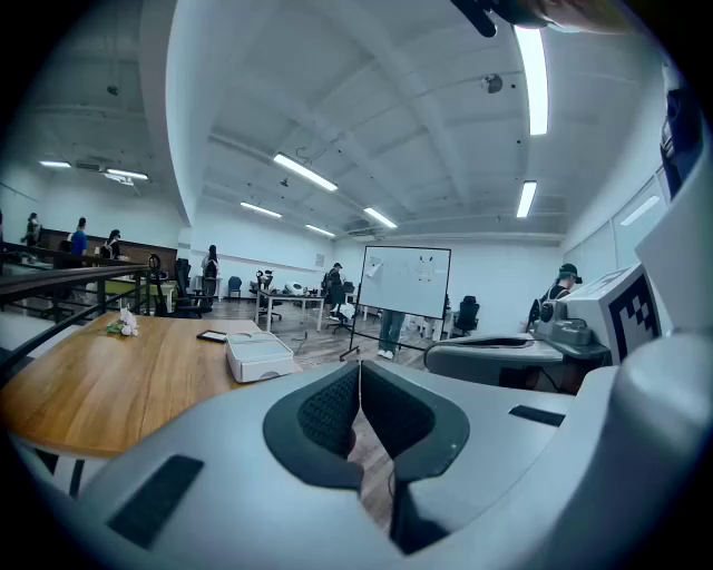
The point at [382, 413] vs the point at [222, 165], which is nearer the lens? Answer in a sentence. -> Weighing the point at [382, 413] against the point at [222, 165] for camera distance, the nearer is the point at [382, 413].
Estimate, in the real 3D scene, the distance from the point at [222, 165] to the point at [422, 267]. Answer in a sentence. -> The vector from the point at [222, 165] to the point at [422, 267] has a length of 502 centimeters.
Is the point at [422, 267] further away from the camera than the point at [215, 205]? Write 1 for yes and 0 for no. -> 0
